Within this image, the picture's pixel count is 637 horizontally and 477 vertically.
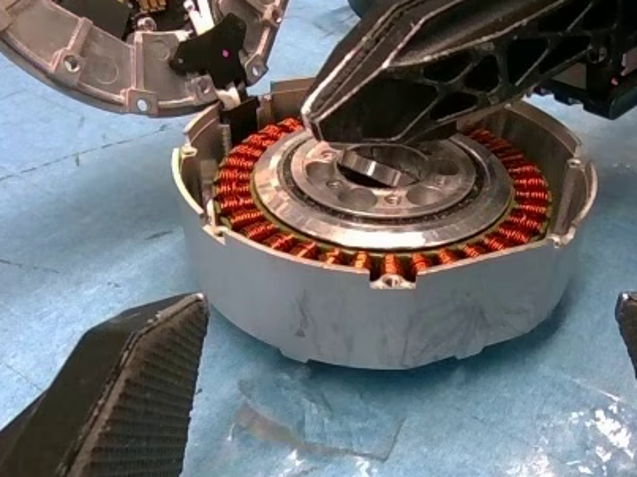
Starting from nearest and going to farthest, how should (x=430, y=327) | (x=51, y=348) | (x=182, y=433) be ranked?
(x=182, y=433), (x=430, y=327), (x=51, y=348)

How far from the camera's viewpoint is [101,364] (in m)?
0.074

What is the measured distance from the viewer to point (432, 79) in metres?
0.117

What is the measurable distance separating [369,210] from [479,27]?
42 millimetres

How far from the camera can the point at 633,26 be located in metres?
0.133

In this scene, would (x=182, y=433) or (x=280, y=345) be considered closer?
(x=182, y=433)

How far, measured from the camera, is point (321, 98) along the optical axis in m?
0.120

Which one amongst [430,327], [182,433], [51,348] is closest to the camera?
[182,433]

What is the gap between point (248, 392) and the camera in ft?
0.416

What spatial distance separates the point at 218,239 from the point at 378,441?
0.049 metres

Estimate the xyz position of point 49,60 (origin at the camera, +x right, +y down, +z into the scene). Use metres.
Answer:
(-0.056, -0.037, 0.136)

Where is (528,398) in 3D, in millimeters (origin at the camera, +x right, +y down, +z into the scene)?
(43, 33, 124)

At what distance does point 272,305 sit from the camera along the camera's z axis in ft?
0.393

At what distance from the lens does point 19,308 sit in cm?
14.8

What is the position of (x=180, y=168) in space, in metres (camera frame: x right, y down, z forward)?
(-0.030, -0.015, 0.141)

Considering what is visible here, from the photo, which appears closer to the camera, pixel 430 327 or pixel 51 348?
pixel 430 327

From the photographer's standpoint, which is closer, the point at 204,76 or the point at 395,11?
the point at 395,11

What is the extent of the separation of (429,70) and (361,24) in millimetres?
21

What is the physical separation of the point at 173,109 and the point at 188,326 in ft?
0.247

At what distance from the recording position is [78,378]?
7.2cm

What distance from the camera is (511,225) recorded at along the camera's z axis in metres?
0.129

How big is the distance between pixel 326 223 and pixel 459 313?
32mm
